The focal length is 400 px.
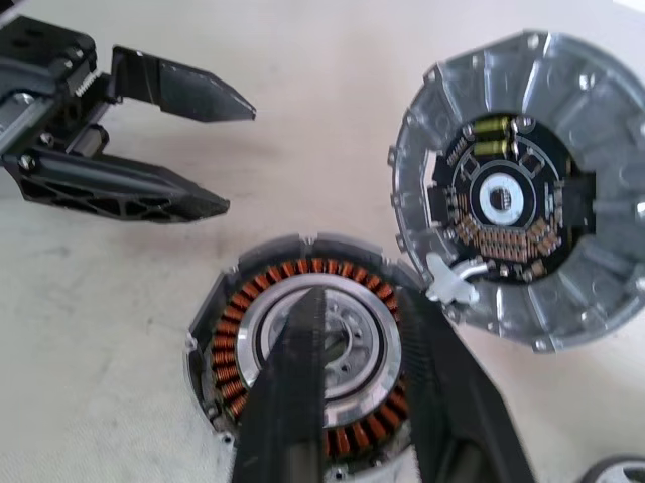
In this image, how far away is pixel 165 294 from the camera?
180 mm

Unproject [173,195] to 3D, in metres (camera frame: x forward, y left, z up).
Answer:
(0.142, 0.052, 0.017)

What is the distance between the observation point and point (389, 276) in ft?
0.473

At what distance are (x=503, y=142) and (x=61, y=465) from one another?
0.178 metres

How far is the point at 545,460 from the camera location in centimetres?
13.8

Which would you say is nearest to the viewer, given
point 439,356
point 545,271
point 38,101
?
point 439,356

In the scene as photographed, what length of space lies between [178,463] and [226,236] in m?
0.103

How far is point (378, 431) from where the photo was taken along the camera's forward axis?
11.6cm

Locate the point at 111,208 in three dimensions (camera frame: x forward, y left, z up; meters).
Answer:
(0.150, 0.079, 0.013)

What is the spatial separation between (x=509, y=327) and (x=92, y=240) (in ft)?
0.622

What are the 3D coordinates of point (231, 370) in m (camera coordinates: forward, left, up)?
(0.122, 0.027, -0.040)

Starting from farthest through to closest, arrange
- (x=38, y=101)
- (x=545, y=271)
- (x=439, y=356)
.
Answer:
(x=38, y=101), (x=545, y=271), (x=439, y=356)

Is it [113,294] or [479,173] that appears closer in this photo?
[479,173]

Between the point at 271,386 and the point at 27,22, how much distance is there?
0.184 m

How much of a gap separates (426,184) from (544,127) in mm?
45

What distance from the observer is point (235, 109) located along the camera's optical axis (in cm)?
19.9

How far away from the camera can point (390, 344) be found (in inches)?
5.03

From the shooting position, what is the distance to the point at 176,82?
19.0 centimetres

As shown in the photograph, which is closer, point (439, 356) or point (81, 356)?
point (439, 356)

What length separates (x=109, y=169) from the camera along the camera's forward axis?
0.140m

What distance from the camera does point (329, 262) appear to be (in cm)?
14.2

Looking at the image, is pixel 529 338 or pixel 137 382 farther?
pixel 137 382

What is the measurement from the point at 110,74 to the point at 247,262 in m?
0.120
